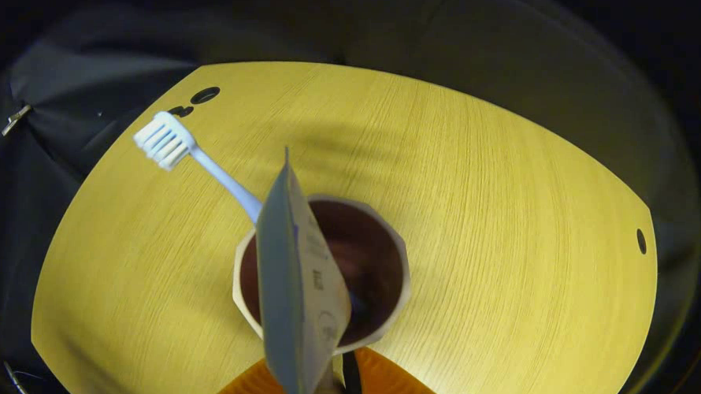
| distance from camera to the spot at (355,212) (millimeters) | 121 |
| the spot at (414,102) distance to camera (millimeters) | 333 |
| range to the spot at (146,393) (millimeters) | 113 |
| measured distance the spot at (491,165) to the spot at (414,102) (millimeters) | 144 |
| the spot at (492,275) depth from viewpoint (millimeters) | 203 |
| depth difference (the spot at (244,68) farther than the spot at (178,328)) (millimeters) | 220 |
